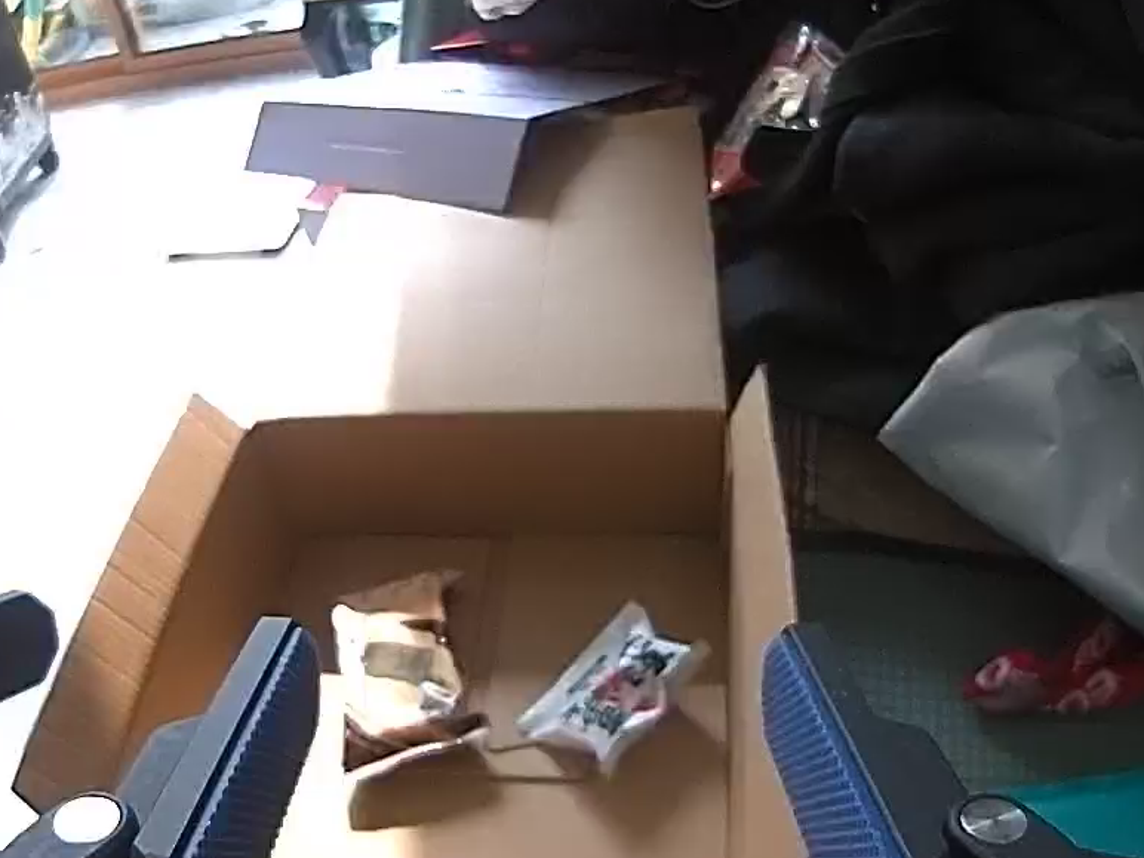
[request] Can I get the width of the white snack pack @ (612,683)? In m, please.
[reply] around 0.068 m
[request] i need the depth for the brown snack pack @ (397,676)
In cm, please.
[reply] around 38.7 cm
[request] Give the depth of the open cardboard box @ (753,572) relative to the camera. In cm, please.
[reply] around 32.1 cm
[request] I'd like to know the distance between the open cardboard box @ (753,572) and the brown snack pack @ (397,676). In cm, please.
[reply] around 16.6 cm
